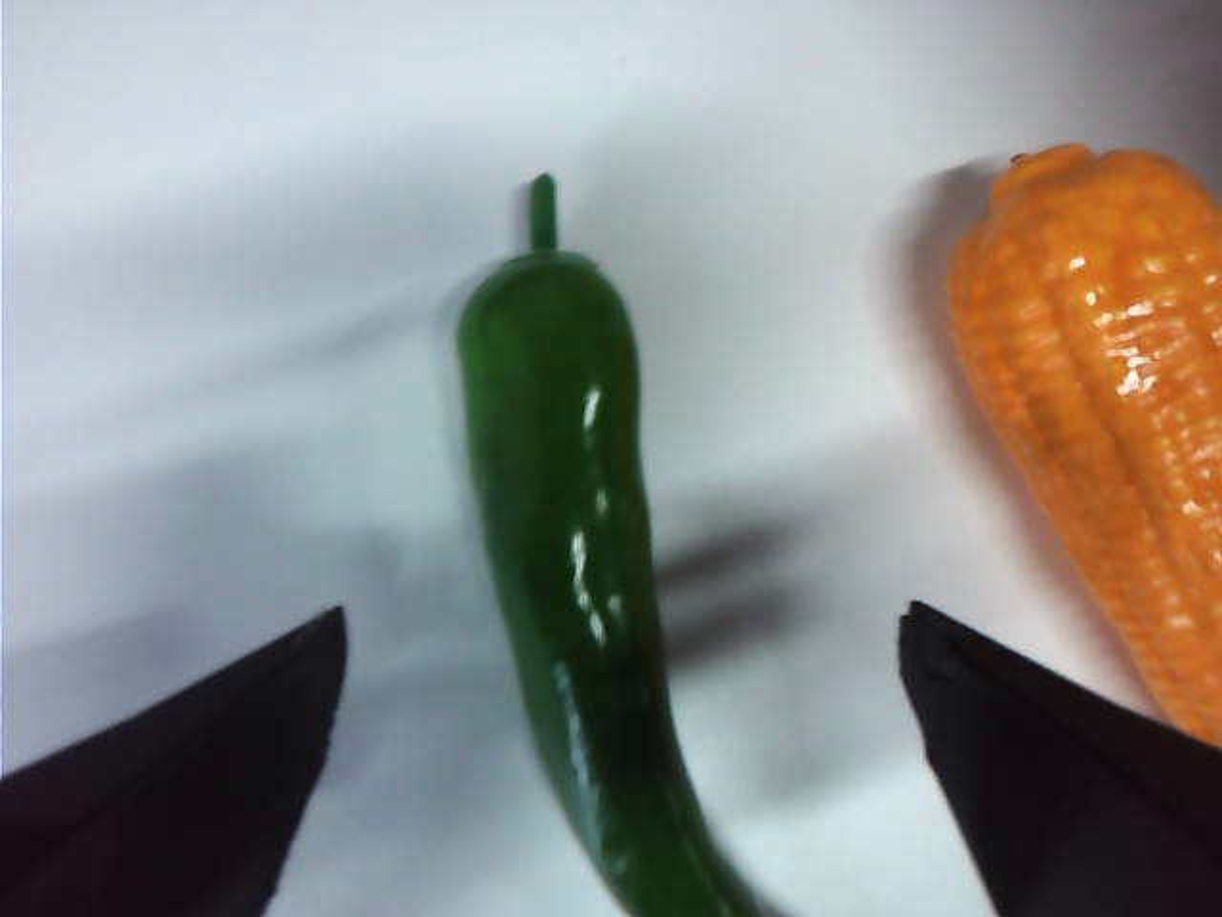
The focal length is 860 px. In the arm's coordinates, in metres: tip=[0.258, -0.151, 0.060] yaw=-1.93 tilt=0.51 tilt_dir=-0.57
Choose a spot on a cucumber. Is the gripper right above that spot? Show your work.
Cucumber: pixel (575, 554)
Where the gripper would land: (617, 630)
Gap right in the picture ~ -0.007 m
Gap up in the picture ~ 0.013 m
Picture right, in the arm's axes = (cos(yaw), sin(yaw)) = (cos(-1.93), sin(-1.93)) = (-0.352, -0.936)
Picture up, in the arm's axes = (-sin(yaw), cos(yaw)) = (0.936, -0.352)
Move = gap right * picture right + gap up * picture up = -0.007 * (-0.352, -0.936) + 0.013 * (0.936, -0.352) = (0.015, 0.002) m
Goal = tip + move = (0.258, -0.151) + (0.015, 0.002) = (0.273, -0.149) m
Distance to move = sqrt(0.015**2 + 0.002**2) = 0.015 m
Lined up (within 0.02 m)? 0.015 < 0.02, so yes
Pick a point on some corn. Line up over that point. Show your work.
Corn: pixel (1108, 402)
Where the gripper would land: (617, 630)
Gap right in the picture ~ 0.081 m
Gap up in the picture ~ 0.038 m
Picture right, in the arm's axes = (cos(yaw), sin(yaw)) = (cos(-1.93), sin(-1.93)) = (-0.352, -0.936)
Picture up, in the arm's axes = (-sin(yaw), cos(yaw)) = (0.936, -0.352)
Move = gap right * picture right + gap up * picture up = 0.081 * (-0.352, -0.936) + 0.038 * (0.936, -0.352) = (0.007, -0.089) m
Goal = tip + move = (0.258, -0.151) + (0.007, -0.089) = (0.265, -0.240) m
Distance to move = sqrt(0.007**2 + (-0.089)**2) = 0.089 m
Already lined up (within 0.02 m)? 0.089 >= 0.02, so no
